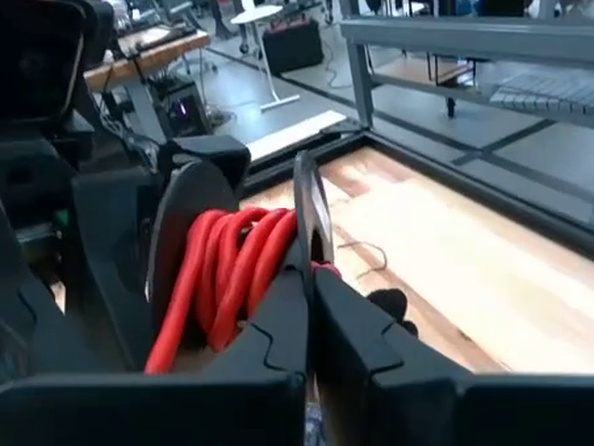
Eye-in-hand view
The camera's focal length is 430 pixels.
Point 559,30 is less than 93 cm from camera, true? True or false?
False.
